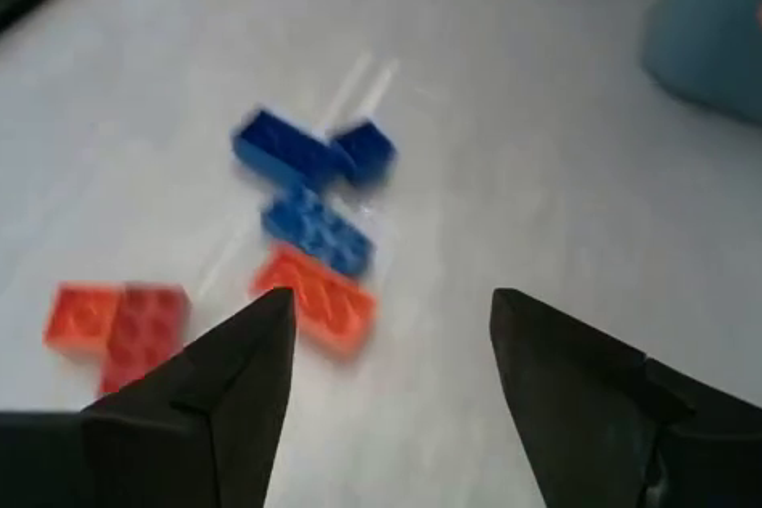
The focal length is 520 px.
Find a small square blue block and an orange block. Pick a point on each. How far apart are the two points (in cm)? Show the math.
Small square blue block: pixel (362, 147), depth: about 33.1 cm
Orange block: pixel (333, 301), depth: about 27.6 cm
Offset in the image plane: about 9.2 cm
Depth offset = 33.1 - 27.6 = 5.5 cm
Total distance = sqrt(offset in the image plane^2 + depth offset^2) = sqrt(9.2^2 + 5.5^2) = 10.7 cm
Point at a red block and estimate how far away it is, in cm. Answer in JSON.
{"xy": [143, 344], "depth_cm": 25.9}
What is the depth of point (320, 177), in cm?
32.3
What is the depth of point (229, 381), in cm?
6.7
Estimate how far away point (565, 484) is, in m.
0.076
